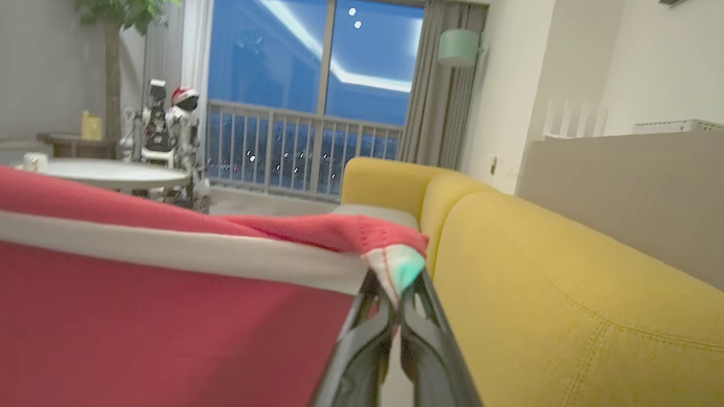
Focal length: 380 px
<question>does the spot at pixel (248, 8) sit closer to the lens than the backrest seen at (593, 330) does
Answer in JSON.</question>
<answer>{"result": false}</answer>
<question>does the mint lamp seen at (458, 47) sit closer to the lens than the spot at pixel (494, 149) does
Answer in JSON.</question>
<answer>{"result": false}</answer>
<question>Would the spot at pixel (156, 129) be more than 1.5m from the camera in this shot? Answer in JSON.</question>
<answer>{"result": true}</answer>
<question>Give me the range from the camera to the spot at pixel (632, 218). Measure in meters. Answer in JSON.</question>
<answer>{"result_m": 0.75}</answer>
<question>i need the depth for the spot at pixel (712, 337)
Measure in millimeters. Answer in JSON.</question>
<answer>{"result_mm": 319}</answer>
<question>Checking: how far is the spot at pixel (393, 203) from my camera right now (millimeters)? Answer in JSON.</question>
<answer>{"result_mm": 2692}</answer>
